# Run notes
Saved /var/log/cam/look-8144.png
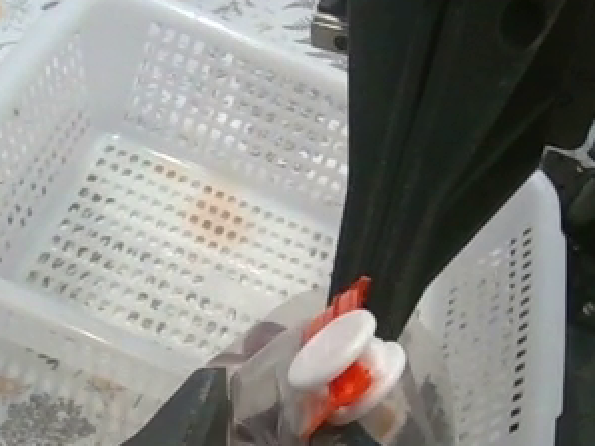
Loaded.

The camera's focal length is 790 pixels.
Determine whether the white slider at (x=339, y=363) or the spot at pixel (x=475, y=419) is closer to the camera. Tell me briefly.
the white slider at (x=339, y=363)
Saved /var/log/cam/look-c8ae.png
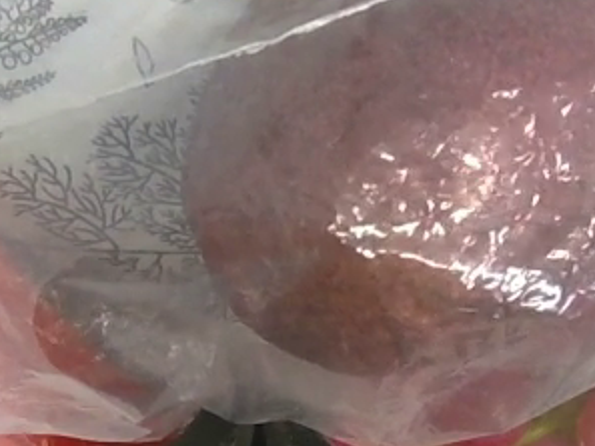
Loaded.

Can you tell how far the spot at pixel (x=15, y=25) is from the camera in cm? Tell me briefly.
About 11.2 centimetres from the camera.
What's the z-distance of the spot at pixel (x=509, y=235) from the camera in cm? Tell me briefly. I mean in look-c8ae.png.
Maybe 10.9 centimetres.
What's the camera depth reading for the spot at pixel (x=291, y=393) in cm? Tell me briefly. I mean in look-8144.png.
13.4 centimetres or so.
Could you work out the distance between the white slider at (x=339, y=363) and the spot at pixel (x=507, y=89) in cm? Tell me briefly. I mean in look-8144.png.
Estimated: 6.3 centimetres.
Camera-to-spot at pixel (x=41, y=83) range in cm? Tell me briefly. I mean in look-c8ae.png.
11.8 centimetres.
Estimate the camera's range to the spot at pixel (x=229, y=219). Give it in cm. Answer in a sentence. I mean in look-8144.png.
It's 56.8 centimetres away.
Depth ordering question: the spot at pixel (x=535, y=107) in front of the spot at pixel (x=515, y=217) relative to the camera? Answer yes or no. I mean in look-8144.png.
Yes
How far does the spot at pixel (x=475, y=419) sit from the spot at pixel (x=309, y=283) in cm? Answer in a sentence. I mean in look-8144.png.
I get 15.5 centimetres.
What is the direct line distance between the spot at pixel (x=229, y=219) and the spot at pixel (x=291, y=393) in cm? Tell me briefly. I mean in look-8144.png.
Just about 43.8 centimetres.
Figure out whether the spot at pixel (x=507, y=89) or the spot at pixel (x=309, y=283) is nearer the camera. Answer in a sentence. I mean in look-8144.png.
The spot at pixel (x=507, y=89) is closer.
